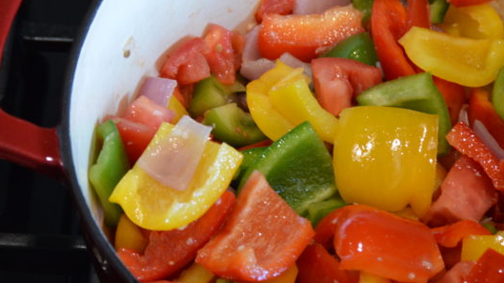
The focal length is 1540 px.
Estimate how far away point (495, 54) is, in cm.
54.1
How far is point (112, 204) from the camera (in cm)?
49.4
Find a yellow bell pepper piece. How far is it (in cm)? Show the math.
Location: (171, 200)
Endpoints: (124, 212), (241, 159)
Apparent span = sqrt((241 - 124)^2 + (212 - 159)^2) = 128 px
True span: about 4.1 cm
Depth = focal length * true span / apparent span = 1540 * 4.1 / 128 = 49.3 cm
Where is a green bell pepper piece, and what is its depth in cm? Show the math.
Location: (110, 171)
Endpoints: (107, 226), (110, 120)
Apparent span = sqrt((110 - 107)^2 + (226 - 120)^2) = 106 px
True span: about 3.4 cm
Depth = focal length * true span / apparent span = 1540 * 3.4 / 106 = 49.4 cm
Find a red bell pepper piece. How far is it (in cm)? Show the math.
Location: (176, 243)
Endpoints: (132, 273), (234, 204)
Apparent span = sqrt((234 - 132)^2 + (273 - 204)^2) = 123 px
True span: about 3.9 cm
Depth = focal length * true span / apparent span = 1540 * 3.9 / 123 = 48.8 cm
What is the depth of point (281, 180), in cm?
51.1
